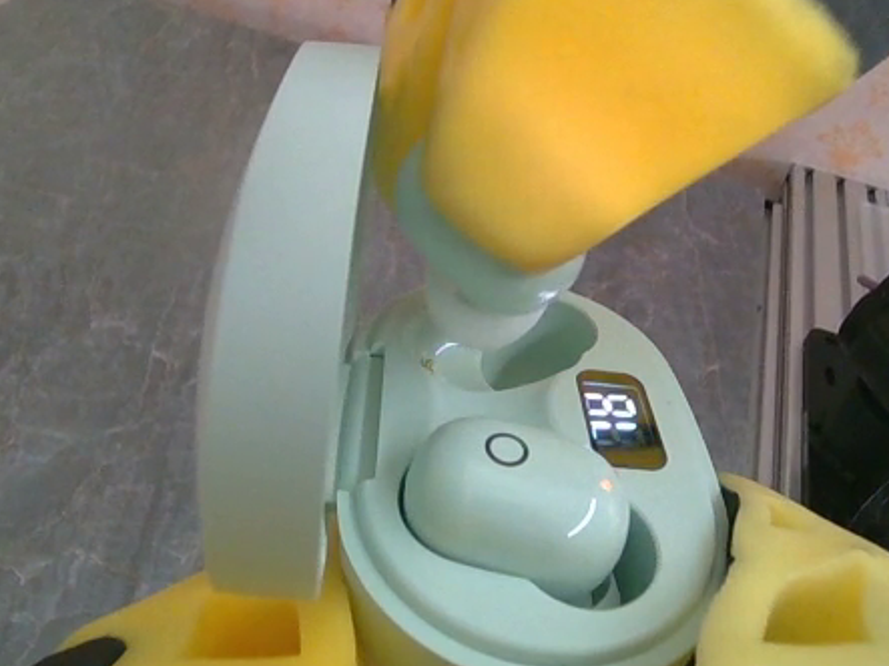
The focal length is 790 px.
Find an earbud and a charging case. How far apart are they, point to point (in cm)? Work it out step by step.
Earbud: pixel (510, 498), depth ≈ 6.8 cm
Charging case: pixel (318, 408), depth ≈ 6.0 cm
Difference in the image plane ≈ 1.7 cm
Depth difference = 6.8 - 6.0 = 0.8 cm
Straight-line distance = √(difference in the image plane² + depth difference²) = √(1.7² + 0.8²) = 1.9 cm
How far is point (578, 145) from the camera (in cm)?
6.9
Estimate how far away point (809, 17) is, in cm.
6.6
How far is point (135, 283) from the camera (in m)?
0.51
